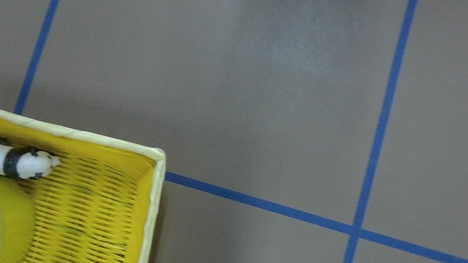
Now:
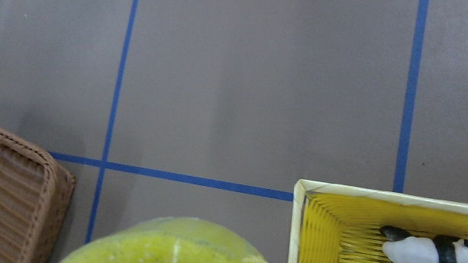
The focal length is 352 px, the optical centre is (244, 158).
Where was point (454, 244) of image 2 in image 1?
[26, 152]
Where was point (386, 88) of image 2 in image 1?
[29, 13]
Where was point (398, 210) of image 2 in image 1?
out of view
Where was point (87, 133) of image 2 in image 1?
out of view
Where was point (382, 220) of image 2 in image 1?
out of view
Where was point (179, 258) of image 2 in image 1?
out of view
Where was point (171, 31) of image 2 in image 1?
out of view
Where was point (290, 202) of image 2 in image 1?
out of view
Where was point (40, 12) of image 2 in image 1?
out of view
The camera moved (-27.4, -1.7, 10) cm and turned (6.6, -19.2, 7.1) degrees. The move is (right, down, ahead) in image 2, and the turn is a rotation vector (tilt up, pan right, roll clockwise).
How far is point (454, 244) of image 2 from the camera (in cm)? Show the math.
Match in image 1: (26, 152)
Lens distortion: small
Without the rotation = (26, 152) rotated by (-6.6, 19.2, -7.1) degrees = (167, 208)
Disparity in x = 167 - 454 = -287 px
Pixels from centre = 167 - 244 = -77 px
Depth = (focal length · move right - pixels from centre · move ahead) / disparity = (352 · (-27.4) - (-77) · 10) / (-287) = (-9644.8 - (-770)) / (-287) = -8874.8 / (-287) = 30.9 cm
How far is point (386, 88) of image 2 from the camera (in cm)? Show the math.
Match in image 1: (29, 13)
Lens distortion: small
Without the rotation = (29, 13) rotated by (-6.6, 19.2, -7.1) degrees = (161, 90)
Disparity in x = 161 - 386 = -225 px
Pixels from centre = 161 - 244 = -83 px
Depth = (focal length · move right - pixels from centre · move ahead) / disparity = (352 · (-27.4) - (-83) · 10) / (-225) = (-9644.8 - (-830)) / (-225) = -8814.8 / (-225) = 39.2 cm
